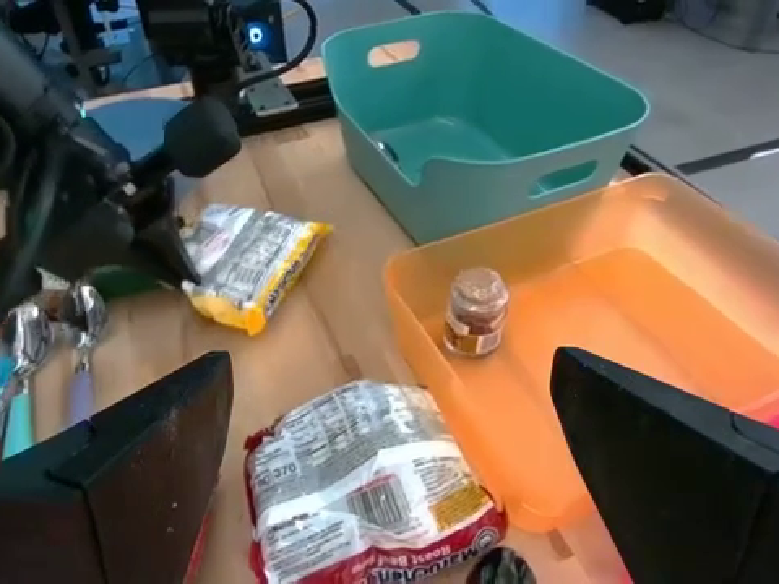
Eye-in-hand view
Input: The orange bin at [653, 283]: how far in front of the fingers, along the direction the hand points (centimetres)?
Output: 30.4 cm
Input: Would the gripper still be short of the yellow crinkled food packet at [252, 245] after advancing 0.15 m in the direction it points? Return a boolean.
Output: true
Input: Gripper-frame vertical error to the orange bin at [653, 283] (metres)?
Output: down: 0.089 m
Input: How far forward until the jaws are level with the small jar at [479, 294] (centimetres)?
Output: 22.4 cm
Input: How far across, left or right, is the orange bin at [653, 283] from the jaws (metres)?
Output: right: 0.229 m
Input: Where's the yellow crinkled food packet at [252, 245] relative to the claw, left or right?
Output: left
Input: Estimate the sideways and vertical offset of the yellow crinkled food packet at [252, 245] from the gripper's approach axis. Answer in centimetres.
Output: left: 9.3 cm and down: 5.9 cm
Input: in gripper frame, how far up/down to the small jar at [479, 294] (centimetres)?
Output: down: 6.8 cm
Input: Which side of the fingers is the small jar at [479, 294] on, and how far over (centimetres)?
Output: right: 6.9 cm
